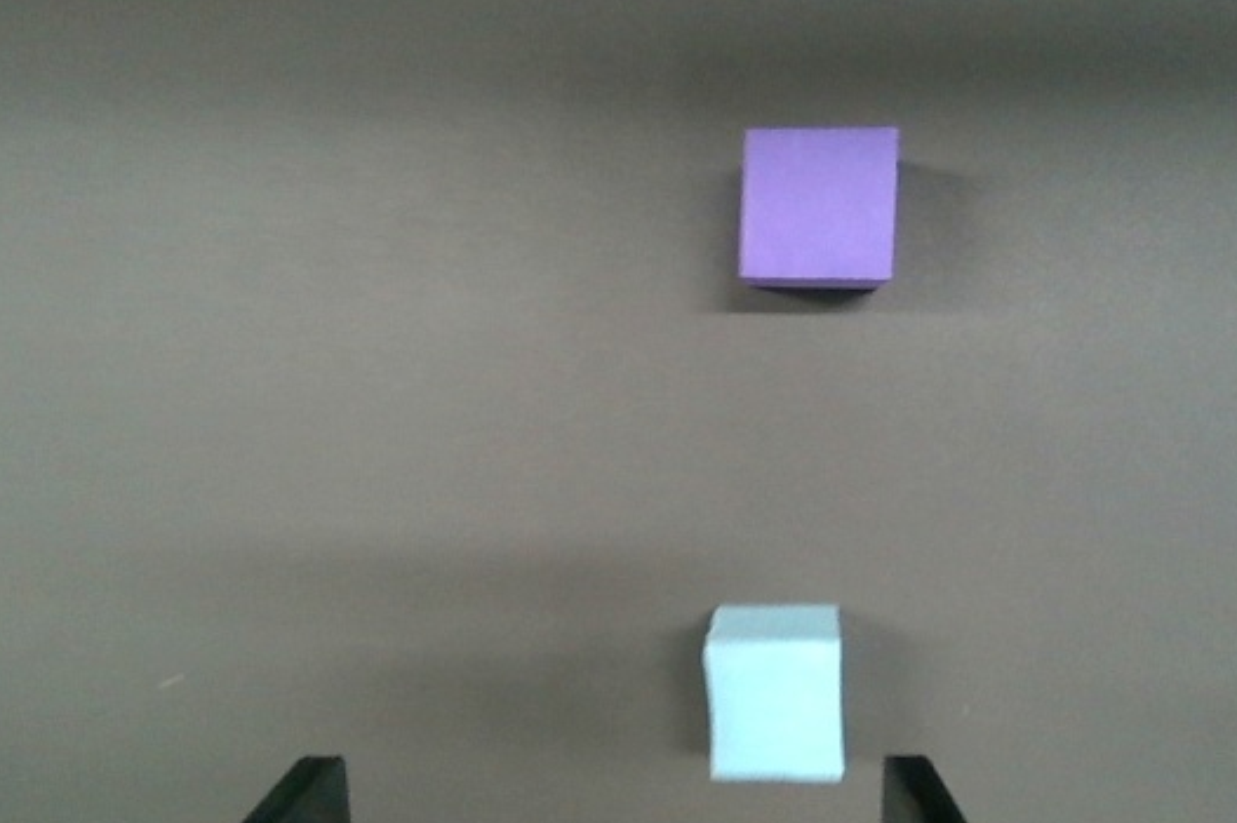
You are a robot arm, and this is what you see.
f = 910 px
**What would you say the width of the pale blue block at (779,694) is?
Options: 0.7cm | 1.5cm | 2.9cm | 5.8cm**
5.8cm

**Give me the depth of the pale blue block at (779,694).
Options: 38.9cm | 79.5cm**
38.9cm

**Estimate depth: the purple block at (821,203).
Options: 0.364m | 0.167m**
0.364m

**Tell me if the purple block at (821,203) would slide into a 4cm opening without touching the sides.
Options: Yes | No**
No

